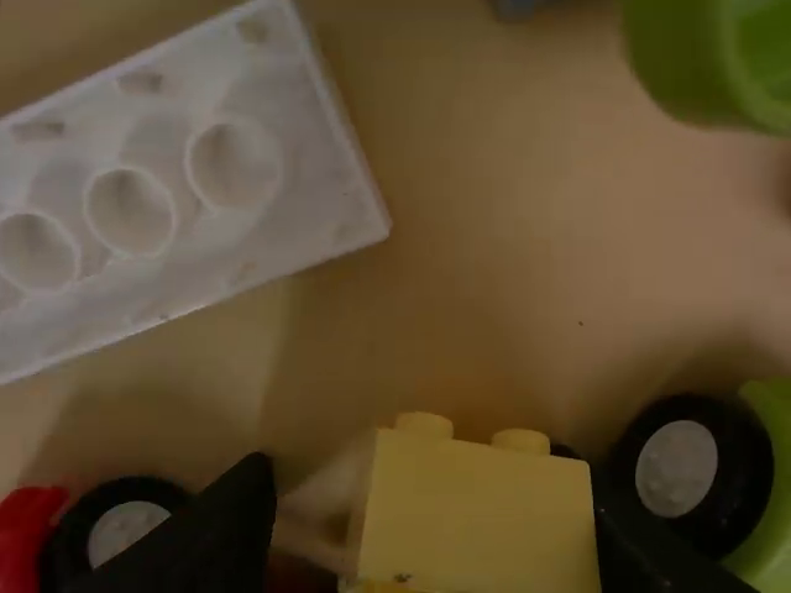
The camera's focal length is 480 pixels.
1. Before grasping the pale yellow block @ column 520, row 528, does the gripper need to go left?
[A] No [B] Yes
[A] No
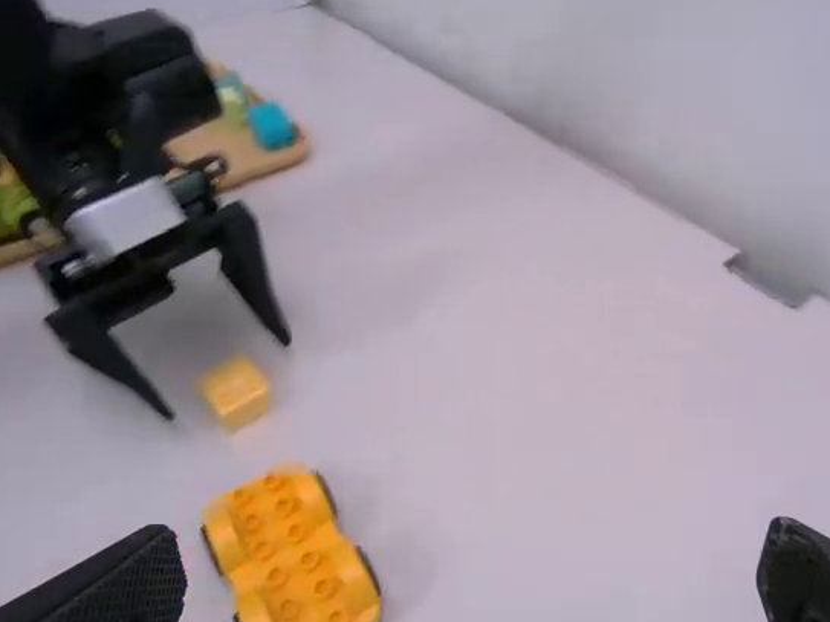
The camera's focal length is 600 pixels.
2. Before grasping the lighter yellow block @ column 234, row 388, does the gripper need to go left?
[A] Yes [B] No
[A] Yes
